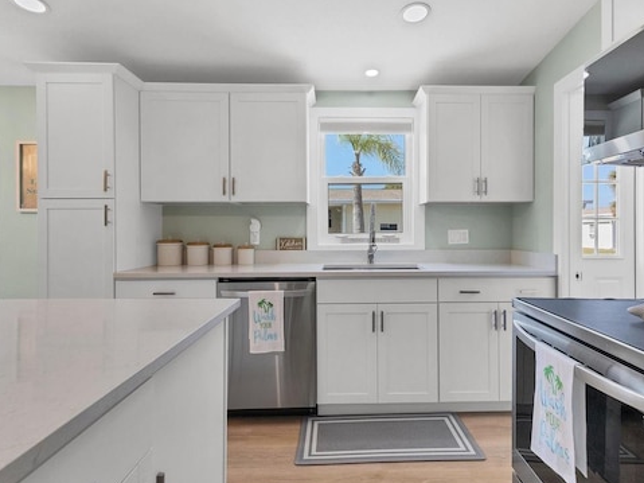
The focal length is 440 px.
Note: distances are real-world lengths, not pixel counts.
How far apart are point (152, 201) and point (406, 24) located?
203cm

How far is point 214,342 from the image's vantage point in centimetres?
136

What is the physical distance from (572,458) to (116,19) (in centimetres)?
304

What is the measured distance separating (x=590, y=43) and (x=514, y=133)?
0.77 meters

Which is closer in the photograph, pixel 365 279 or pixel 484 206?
pixel 365 279

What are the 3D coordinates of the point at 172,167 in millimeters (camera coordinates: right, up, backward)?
(-1026, 515, -3073)

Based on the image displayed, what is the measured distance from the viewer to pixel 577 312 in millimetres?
1379

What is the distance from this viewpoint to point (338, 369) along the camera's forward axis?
2.73 meters

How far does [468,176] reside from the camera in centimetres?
298

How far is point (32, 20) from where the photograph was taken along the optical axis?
104 inches

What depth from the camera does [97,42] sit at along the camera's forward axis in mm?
2813

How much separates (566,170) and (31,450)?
2.75 metres

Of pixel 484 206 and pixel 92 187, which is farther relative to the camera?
pixel 484 206

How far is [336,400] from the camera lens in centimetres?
273

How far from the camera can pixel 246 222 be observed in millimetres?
3427

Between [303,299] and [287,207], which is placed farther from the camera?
[287,207]

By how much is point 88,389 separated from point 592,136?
1722mm

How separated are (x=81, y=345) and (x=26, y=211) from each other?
3.14m

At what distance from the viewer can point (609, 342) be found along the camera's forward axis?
1.06 meters

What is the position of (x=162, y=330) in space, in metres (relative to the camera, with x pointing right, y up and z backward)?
(-0.38, -0.21, -1.06)

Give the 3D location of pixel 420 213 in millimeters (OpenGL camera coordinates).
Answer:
(771, 222, -3350)
